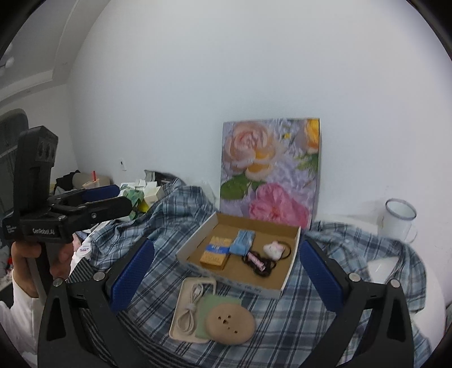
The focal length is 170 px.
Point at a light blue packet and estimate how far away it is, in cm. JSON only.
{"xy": [243, 242], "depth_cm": 38.3}
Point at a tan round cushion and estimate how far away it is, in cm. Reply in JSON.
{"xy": [230, 324], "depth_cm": 20.9}
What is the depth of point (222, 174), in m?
0.555
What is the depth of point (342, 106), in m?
0.353
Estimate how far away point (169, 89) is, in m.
0.616
